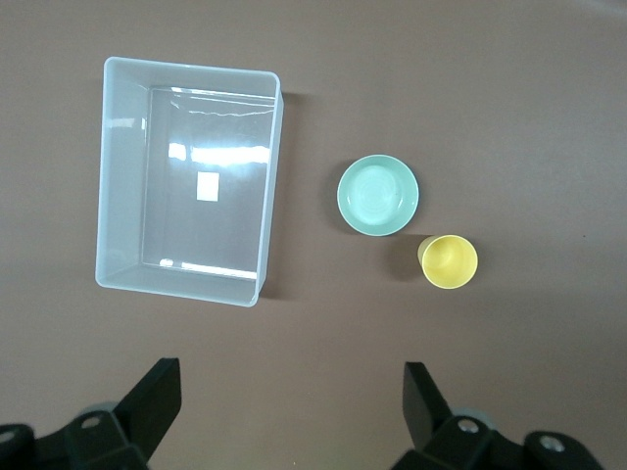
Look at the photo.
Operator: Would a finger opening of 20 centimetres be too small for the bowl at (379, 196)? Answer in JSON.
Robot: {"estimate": false}
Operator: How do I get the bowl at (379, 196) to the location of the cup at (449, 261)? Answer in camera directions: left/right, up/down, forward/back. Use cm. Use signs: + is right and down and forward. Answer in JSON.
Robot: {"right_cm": 10.8, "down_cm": 10.4, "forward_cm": -0.9}
